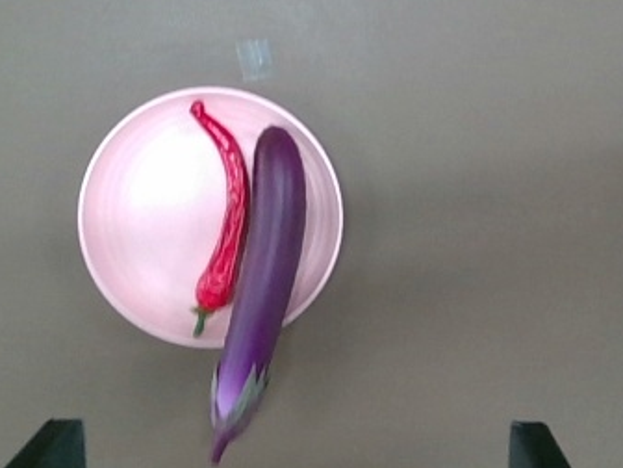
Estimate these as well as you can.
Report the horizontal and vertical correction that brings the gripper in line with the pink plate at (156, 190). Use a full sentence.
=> Depth aside, aligning with the pink plate needs a move of 13.6 centimetres left and 0.9 centimetres up.
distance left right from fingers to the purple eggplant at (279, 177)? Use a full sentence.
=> With respect to the gripper tips, the lateral displacement of the purple eggplant is 3.8 centimetres left.
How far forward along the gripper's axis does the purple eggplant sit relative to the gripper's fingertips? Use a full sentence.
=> The approach depth from the fingertips to the purple eggplant is about 35.6 centimetres.
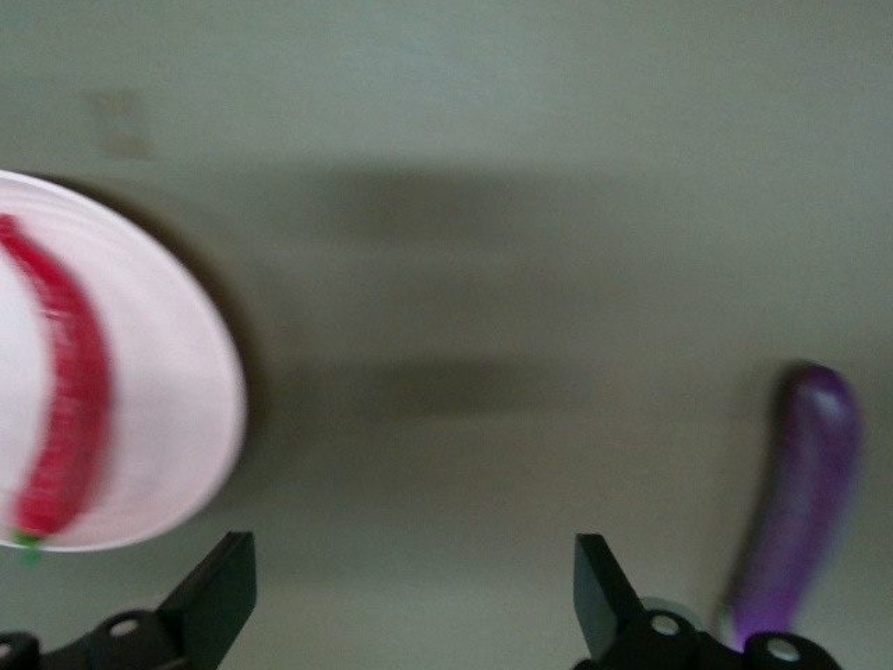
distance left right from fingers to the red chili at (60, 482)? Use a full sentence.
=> With respect to the gripper tips, the lateral displacement of the red chili is 18.6 centimetres left.
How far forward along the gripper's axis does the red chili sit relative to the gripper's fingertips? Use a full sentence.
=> The approach depth from the fingertips to the red chili is about 10.4 centimetres.
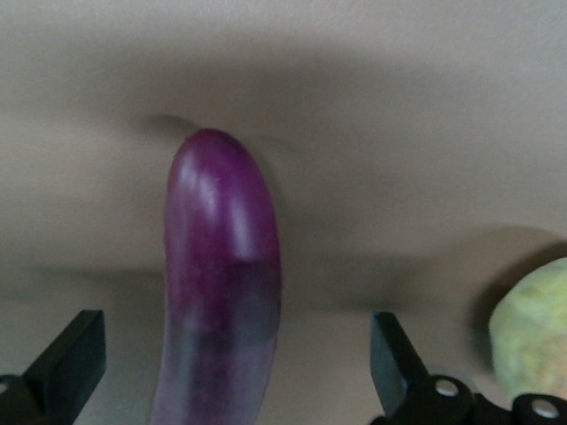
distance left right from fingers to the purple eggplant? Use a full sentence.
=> With respect to the gripper tips, the lateral displacement of the purple eggplant is 0.4 centimetres left.
